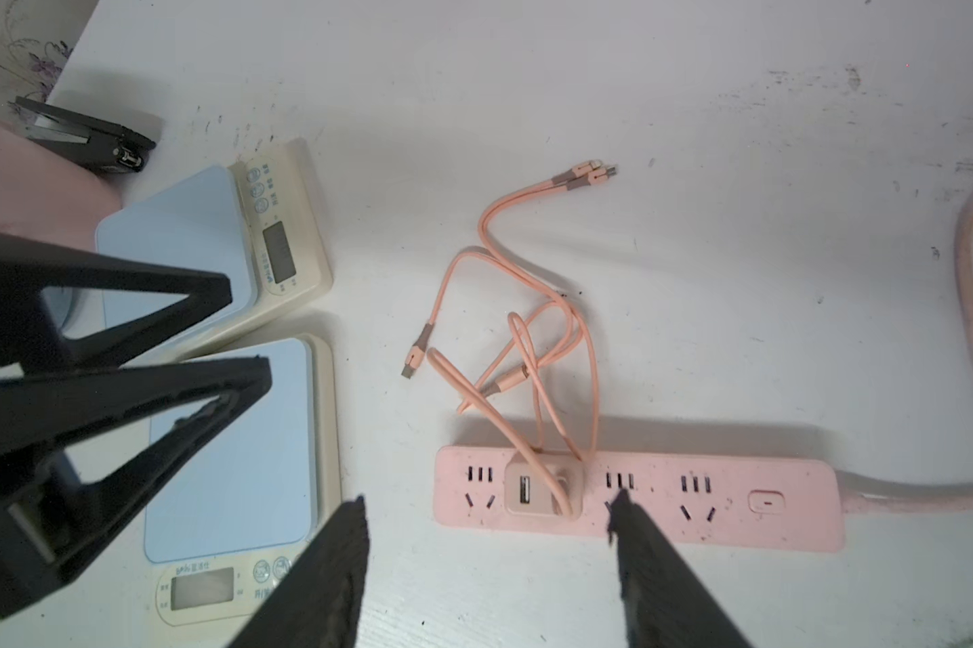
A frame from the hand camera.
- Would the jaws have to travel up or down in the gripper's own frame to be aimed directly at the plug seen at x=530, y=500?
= down
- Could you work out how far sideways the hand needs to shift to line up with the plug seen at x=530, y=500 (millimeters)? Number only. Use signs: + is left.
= -26
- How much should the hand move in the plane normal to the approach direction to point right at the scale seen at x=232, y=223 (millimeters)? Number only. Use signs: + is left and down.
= +200, +41
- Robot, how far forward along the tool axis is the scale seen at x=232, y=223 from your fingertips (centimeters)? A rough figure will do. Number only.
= 27
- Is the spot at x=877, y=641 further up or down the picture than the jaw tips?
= down
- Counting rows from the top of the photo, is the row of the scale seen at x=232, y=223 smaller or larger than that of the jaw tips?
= smaller
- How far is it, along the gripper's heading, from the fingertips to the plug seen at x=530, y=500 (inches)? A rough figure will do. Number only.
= 5
